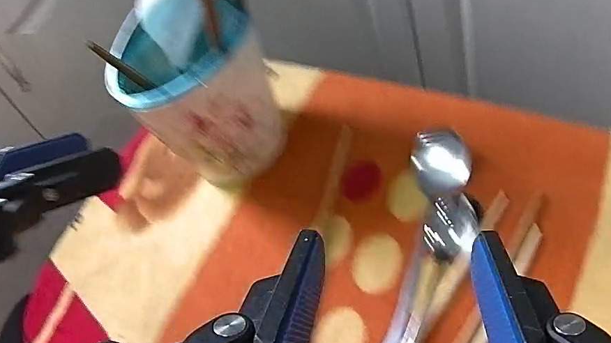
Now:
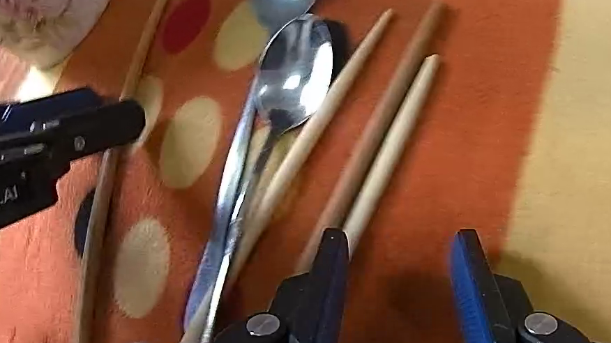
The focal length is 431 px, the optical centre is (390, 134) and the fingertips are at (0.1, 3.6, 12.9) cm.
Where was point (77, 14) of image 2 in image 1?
[261, 152]
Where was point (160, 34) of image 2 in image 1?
[340, 184]
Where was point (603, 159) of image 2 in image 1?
out of view
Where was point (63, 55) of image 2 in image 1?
[245, 180]
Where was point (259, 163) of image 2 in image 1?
[428, 283]
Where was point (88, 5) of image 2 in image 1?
[269, 146]
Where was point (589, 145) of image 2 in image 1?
out of view
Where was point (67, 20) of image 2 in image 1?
[253, 156]
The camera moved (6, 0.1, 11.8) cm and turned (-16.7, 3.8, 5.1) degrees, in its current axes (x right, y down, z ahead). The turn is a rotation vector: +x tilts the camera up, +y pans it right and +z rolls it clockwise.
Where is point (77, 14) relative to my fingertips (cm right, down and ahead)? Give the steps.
In image 1: (261, 152)
Lens distortion: too large to triangulate
Depth by eye ≈ 19.9 cm
Right of the camera ≈ -18.7 cm
Down from the camera ≈ -7.1 cm
Offset = (right, down, depth) - fingertips = (-18.7, -7.1, 19.9) - (0.1, 3.6, 12.9) = (-18.8, -10.7, 7.0) cm
Would the fingertips close on that exact spot? no
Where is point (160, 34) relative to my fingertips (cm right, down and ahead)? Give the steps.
In image 1: (340, 184)
Lens distortion: too large to triangulate
Depth by eye ≈ 19.6 cm
Right of the camera ≈ -11.9 cm
Down from the camera ≈ -5.2 cm
Offset = (right, down, depth) - fingertips = (-11.9, -5.2, 19.6) - (0.1, 3.6, 12.9) = (-12.0, -8.8, 6.7) cm
Would the fingertips close on that exact spot? no
